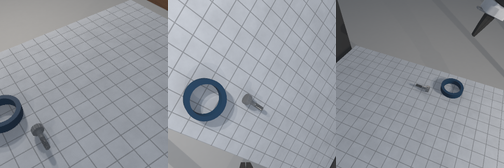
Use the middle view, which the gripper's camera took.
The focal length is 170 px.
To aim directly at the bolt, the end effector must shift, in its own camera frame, up.
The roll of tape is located 26.3 cm from the end effector's fingertips.
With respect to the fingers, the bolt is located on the right.
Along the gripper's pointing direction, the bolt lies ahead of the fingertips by 27.8 cm.
